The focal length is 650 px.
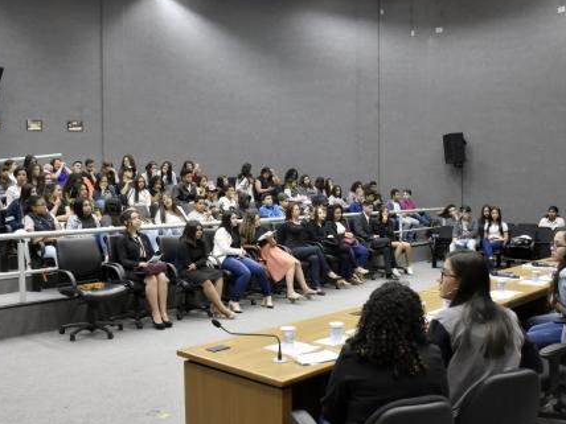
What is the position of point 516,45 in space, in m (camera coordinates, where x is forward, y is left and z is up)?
(12.47, -4.47, 3.19)

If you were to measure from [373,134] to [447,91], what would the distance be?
186 cm

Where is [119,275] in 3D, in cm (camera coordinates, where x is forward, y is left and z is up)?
(653, 163, -63)

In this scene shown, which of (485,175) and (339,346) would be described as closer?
(339,346)

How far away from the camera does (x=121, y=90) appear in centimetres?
1325

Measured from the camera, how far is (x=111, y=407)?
425 centimetres

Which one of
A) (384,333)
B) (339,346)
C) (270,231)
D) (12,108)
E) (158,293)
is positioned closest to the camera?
(384,333)

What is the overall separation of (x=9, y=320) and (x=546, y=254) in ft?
27.6

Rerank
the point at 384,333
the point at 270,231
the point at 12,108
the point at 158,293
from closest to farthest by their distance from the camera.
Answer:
the point at 384,333 → the point at 158,293 → the point at 270,231 → the point at 12,108

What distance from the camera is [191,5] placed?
14.0 m

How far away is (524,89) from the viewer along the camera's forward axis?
12388 millimetres

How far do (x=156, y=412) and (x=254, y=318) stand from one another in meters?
2.97

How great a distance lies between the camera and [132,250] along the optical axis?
22.3 ft

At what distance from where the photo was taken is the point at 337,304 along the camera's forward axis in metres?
7.87

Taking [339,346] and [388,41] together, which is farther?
[388,41]

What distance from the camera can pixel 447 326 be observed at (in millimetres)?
2695

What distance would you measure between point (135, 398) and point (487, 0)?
36.7 feet

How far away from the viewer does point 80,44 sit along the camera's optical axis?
12851 mm

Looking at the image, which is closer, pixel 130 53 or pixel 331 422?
pixel 331 422

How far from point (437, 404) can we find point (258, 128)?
12.7 metres

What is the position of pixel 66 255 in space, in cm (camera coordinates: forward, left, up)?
(640, 211, -43)

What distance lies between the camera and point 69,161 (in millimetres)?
12637

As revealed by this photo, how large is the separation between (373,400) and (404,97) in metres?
12.4
